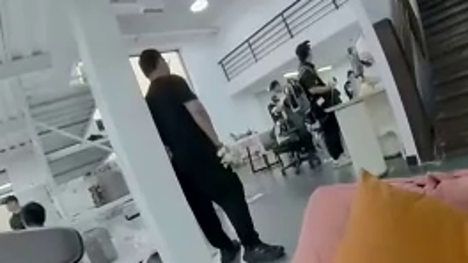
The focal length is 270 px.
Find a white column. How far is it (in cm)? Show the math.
Location: (130, 127)
Opposite edges: (110, 141), (152, 124)
Apparent size = √((152 - 110)² + (141 - 124)²) = 45 px
Actual size ≈ 28.1 cm
Depth = focal length · actual size / apparent size = 270 · 28.1 / 45 = 168.6 cm
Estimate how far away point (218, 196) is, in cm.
174.8
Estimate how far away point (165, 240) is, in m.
1.566
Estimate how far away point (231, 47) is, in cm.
791.3
